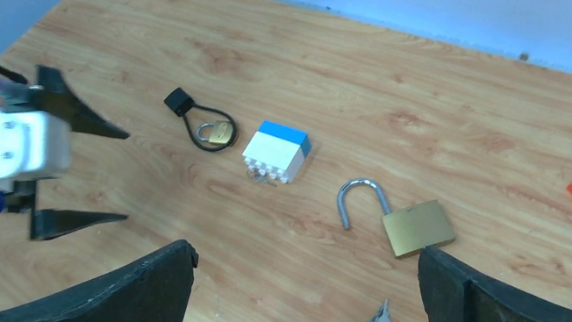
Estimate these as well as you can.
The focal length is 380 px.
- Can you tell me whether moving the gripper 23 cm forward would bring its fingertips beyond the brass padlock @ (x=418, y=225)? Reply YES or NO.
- YES.
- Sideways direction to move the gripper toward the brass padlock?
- Right.
